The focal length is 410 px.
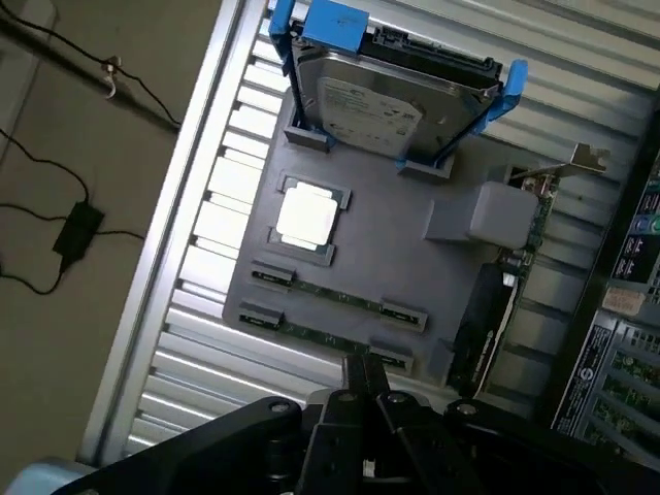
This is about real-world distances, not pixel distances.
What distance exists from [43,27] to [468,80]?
143.0cm

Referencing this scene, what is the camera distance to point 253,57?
1.121 feet

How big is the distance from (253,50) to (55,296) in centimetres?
118.4

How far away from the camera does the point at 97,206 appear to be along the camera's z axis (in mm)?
1180

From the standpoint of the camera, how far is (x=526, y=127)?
0.337 metres

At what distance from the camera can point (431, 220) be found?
327 millimetres

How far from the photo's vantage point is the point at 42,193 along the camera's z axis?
118.5 cm

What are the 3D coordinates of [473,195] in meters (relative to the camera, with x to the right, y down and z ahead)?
(0.075, -0.029, 0.210)

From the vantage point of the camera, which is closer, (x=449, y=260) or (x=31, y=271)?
(x=449, y=260)

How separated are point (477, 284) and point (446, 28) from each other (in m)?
0.214

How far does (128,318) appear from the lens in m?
0.347

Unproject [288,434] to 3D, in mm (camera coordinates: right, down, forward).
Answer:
(-10, 44, 98)

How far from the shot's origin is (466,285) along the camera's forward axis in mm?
332

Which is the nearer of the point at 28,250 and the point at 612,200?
the point at 612,200

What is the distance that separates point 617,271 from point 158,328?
0.378 m

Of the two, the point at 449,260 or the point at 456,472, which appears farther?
the point at 449,260

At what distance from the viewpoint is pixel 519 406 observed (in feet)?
1.138

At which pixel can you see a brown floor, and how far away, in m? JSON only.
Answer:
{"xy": [94, 340], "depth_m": 1.204}
